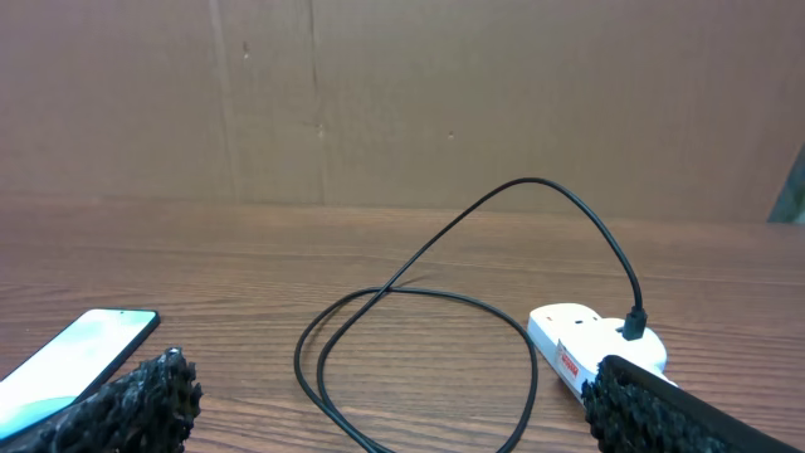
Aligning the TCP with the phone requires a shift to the left.
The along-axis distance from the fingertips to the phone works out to 168 mm.
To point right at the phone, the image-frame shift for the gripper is down.
